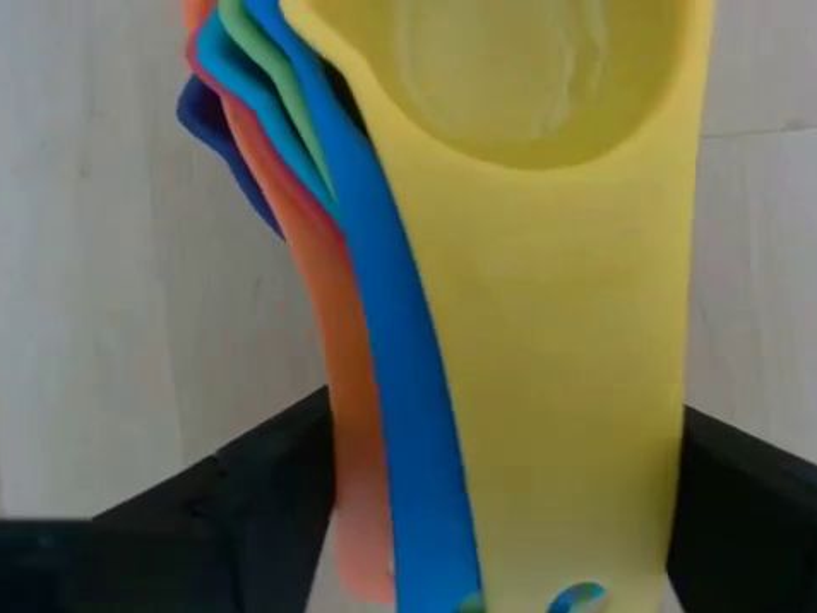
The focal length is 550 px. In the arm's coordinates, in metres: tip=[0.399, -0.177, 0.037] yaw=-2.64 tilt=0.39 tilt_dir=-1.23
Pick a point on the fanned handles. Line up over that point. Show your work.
Fanned handles: at (524, 394)
Where the gripper would land: (475, 402)
Error right in the image ≈ 0.002 m
Error up in the image ≈ 0.004 m
Image right, in the arm's axes = (cos(yaw), sin(yaw)) = (cos(-2.64), sin(-2.64)) = (-0.877, -0.481)
Image up, in the arm's axes = (-sin(yaw), cos(yaw)) = (0.481, -0.877)
Move = error right · image right + error up · image up = 0.002 · (-0.877, -0.481) + 0.004 · (0.481, -0.877) = (0.000, -0.004) m
Goal = tip + move = (0.399, -0.177) + (0.000, -0.004) = (0.399, -0.181) m
Distance to move = √(0.000² + (-0.004)²) = 0.004 m
Already lined up (within 0.02 m)? 0.004 < 0.02, so yes
